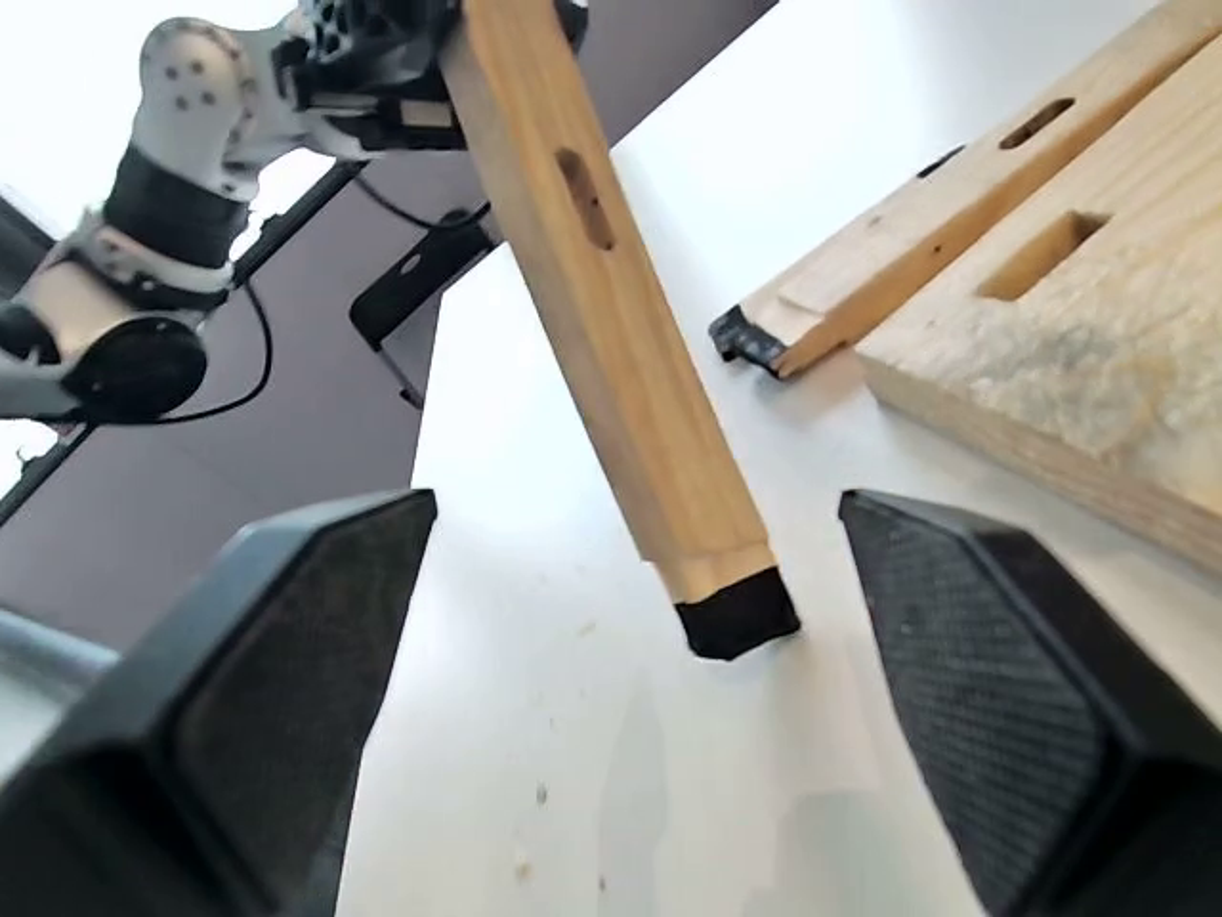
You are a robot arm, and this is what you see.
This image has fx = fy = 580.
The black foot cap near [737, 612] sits 0.153 m from the camera.
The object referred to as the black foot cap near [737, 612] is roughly 0.030 m long.
